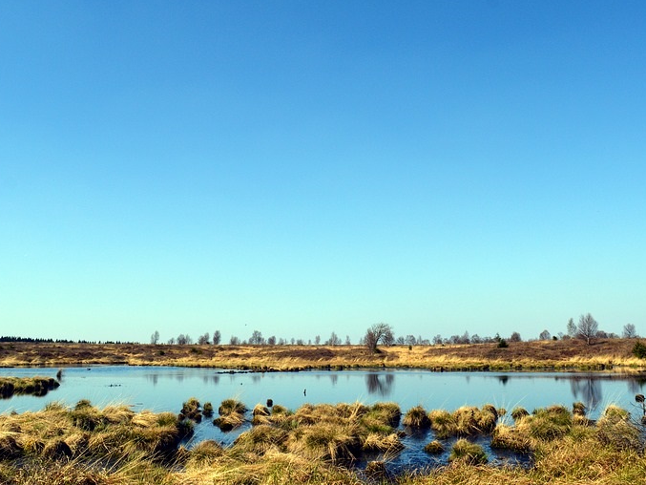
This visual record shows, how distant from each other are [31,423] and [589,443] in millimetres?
17880

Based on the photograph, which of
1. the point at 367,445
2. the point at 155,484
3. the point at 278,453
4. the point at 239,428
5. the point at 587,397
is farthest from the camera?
the point at 587,397

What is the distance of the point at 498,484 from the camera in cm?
1017

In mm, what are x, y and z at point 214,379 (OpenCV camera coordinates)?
(-10646, 13385, 52905)

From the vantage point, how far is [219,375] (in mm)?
58807

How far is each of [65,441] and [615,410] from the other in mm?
20584

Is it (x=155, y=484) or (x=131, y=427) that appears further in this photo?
(x=131, y=427)

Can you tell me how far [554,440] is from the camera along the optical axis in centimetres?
1695

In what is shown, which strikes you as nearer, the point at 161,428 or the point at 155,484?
the point at 155,484

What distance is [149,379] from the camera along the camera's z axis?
5259 cm

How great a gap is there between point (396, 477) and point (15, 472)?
27.0 feet

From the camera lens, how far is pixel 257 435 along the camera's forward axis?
1895 centimetres

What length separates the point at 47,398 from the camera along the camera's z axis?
34757mm

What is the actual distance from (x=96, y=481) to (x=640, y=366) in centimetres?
6659

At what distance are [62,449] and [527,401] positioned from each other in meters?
24.6

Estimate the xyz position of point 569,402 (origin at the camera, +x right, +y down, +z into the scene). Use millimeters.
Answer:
(13590, 8871, 31059)

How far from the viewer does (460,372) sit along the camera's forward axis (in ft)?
200

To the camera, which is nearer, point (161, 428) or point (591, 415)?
point (161, 428)

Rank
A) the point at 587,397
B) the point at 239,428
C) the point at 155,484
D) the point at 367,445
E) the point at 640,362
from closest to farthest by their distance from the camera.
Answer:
the point at 155,484 < the point at 367,445 < the point at 239,428 < the point at 587,397 < the point at 640,362

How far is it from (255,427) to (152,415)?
469cm

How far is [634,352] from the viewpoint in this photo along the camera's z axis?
6858 cm

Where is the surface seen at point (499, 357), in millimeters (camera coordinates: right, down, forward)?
(25212, 16540, 79840)

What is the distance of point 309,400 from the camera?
111ft
